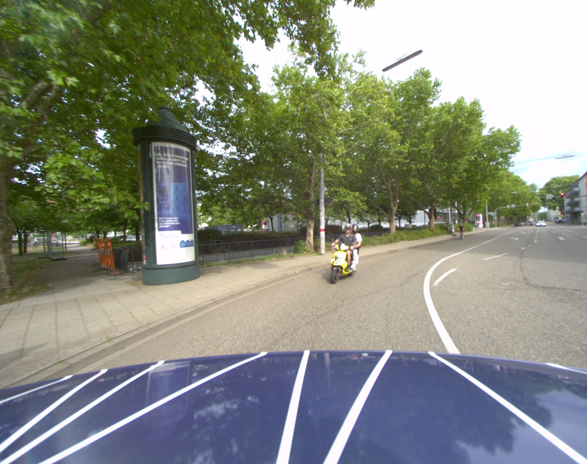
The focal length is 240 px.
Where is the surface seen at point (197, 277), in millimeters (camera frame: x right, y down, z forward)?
(-2870, 1376, 7584)

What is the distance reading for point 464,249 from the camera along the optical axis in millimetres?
15303

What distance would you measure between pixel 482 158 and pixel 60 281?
120 feet

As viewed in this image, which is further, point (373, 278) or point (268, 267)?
point (268, 267)

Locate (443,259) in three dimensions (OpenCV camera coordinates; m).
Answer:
(7.56, 1.34, 11.69)

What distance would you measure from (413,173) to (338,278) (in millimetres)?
15800

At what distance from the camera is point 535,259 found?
33.2 feet

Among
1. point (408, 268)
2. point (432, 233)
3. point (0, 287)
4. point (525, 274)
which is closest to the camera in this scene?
point (0, 287)

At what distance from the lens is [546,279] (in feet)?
22.1

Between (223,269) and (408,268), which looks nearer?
(408,268)

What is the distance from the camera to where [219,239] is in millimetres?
17852

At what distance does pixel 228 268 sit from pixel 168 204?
13.7 feet

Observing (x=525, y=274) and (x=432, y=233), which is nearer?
(x=525, y=274)

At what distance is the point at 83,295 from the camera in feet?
22.6

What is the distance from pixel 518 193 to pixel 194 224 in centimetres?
8355

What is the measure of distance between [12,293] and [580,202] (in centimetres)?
10062

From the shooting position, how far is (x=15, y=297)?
665 cm

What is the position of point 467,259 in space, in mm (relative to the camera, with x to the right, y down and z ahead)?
(8414, 1285, 11123)

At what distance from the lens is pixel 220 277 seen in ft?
28.2

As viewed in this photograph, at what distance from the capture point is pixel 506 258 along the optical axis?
34.8 feet

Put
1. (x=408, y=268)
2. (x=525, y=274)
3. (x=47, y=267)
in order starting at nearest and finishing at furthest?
(x=525, y=274) < (x=408, y=268) < (x=47, y=267)

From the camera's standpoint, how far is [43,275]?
37.8 ft

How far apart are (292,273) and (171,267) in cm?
385
